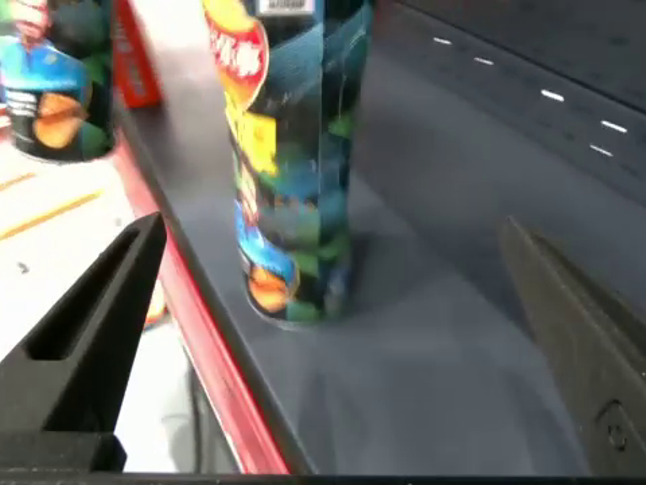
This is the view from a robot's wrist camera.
Could you estimate how far the spot at (494, 128) is from the camera? Measure in m. Answer: 0.409
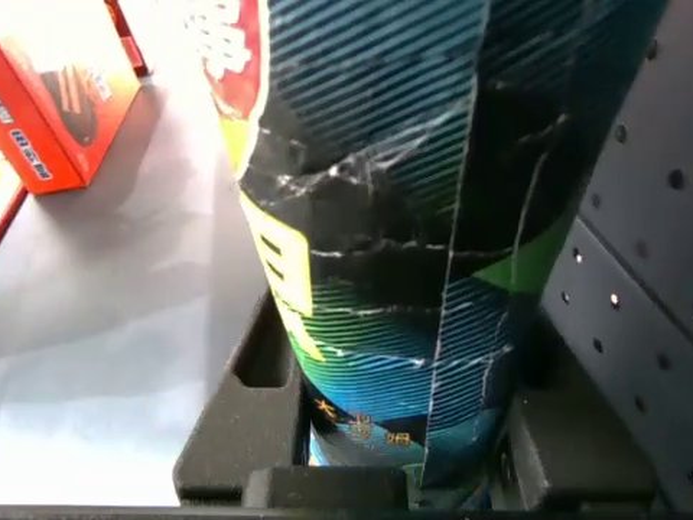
Could you estimate how far the spot at (121, 435) is from the camera? Measure in m. Answer: 0.205
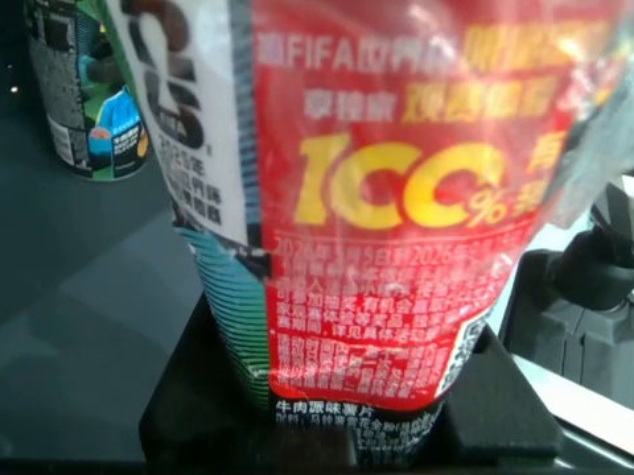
Could you estimate how far the spot at (143, 333) is from the camera? Measure in m. Answer: 0.256
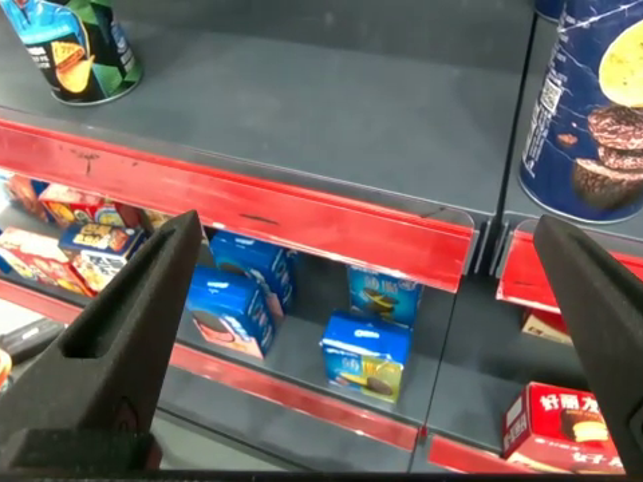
Could you estimate how far the spot at (16, 206) is from the camera? Measure in m. Answer: 0.816
